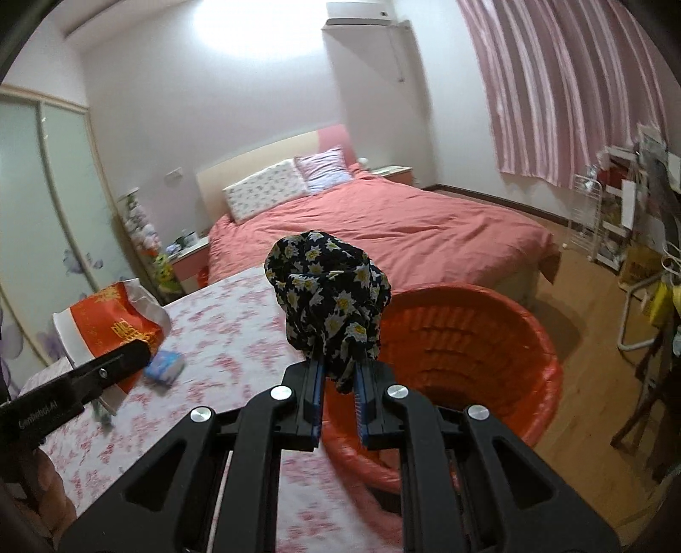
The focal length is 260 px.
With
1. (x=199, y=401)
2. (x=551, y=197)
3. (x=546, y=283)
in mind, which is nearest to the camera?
(x=199, y=401)

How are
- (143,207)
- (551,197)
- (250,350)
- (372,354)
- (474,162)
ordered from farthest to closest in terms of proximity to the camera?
(474,162) > (143,207) > (551,197) > (250,350) > (372,354)

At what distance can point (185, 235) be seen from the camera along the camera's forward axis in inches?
83.29

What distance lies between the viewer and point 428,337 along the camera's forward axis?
0.393 meters

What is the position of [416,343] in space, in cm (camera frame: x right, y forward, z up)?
(12.0, 39.4, -10.4)

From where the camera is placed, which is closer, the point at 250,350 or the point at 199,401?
the point at 199,401

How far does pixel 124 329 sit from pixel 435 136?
10.898 feet

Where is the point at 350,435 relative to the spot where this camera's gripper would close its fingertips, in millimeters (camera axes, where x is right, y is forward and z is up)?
(8, 90, -116)

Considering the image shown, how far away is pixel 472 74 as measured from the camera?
1.745 m

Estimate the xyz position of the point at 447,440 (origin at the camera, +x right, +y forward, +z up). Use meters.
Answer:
(0.031, 0.061, -0.047)

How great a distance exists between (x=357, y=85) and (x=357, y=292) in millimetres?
2919

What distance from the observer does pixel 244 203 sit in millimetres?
2011

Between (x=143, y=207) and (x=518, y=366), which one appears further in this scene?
(x=143, y=207)

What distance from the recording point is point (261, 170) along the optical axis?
2132 mm

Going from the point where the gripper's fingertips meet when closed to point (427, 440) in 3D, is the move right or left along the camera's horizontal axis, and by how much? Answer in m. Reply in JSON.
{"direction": "right", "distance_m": 0.021}

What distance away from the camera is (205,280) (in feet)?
6.143

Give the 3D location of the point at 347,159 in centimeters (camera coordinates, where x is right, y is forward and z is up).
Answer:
(6.3, 237.6, 114.7)

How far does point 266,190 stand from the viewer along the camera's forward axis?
2.063 metres

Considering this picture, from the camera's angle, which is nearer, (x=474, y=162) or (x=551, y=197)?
(x=551, y=197)

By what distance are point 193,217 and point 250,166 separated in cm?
71.8

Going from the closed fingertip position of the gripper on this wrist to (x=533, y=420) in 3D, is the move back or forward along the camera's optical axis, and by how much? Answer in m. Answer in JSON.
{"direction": "forward", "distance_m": 0.033}

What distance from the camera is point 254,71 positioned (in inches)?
70.78

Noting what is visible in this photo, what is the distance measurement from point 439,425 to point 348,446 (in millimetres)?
175

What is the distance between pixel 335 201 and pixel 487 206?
1050 mm

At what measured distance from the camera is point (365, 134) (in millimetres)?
2462

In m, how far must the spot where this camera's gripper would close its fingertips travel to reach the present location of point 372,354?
0.029

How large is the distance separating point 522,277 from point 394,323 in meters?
0.914
